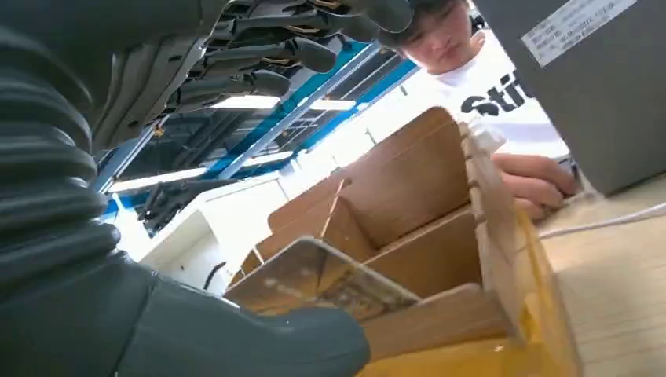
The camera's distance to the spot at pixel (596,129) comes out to 27.6cm.
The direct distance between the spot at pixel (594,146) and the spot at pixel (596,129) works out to 1.4cm.
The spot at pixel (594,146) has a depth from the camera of 28.2cm.
